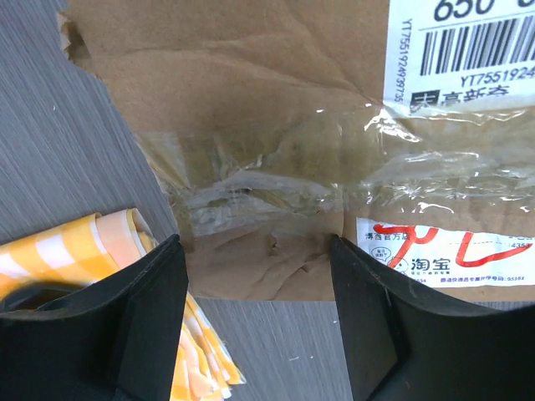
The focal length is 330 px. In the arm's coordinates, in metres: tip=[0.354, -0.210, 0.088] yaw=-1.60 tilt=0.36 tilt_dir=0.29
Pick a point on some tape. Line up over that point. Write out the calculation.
Tape: at (276, 179)
Spot straight below the gripper: (260, 242)
Gap right in the picture ≈ 0.007 m
Gap up in the picture ≈ 0.037 m
Picture right, in the arm's axes = (cos(yaw), sin(yaw)) = (cos(-1.60), sin(-1.60)) = (-0.029, -1.000)
Picture up, in the arm's axes = (-sin(yaw), cos(yaw)) = (1.000, -0.029)
Move = gap right × picture right + gap up × picture up = 0.007 × (-0.029, -1.000) + 0.037 × (1.000, -0.029) = (0.037, -0.008) m
New position = tip + move = (0.354, -0.210) + (0.037, -0.008) = (0.391, -0.218) m
Length of the move = √(0.037² + (-0.008)²) = 0.038 m
Lined up to begin with (within 0.02 m)? 0.038 ≥ 0.02, so no
